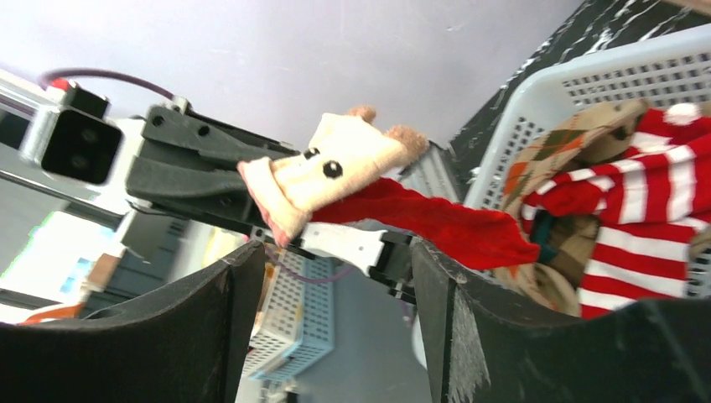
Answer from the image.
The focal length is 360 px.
the surface at (598, 353) depth: 43 mm
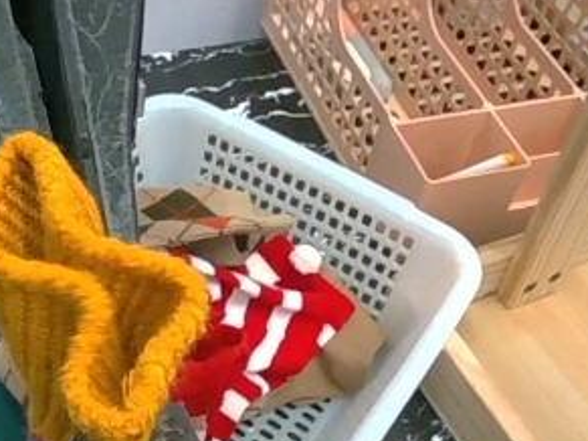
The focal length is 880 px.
the surface at (455, 69) depth: 731 mm
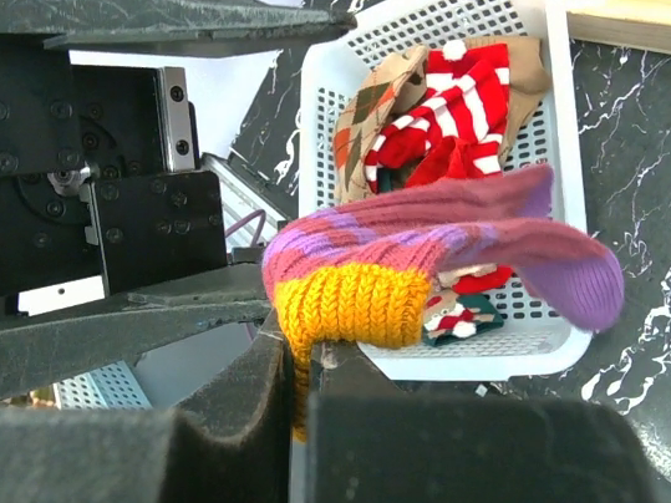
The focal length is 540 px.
the surface at (191, 127) depth: 210 mm
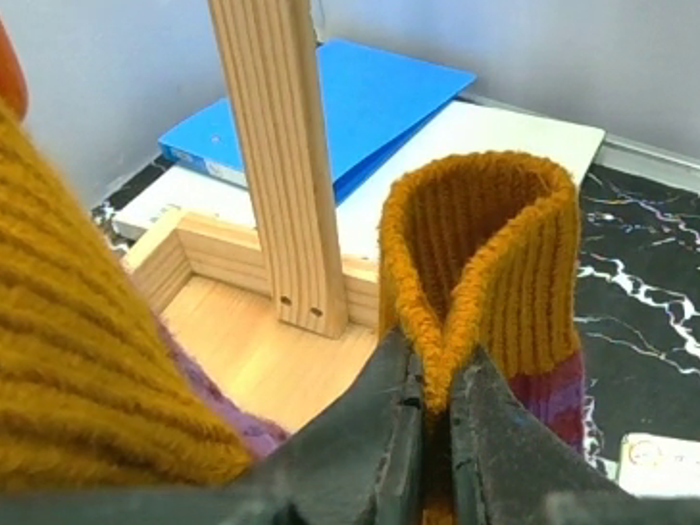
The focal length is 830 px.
the surface at (350, 60) depth: 770 mm
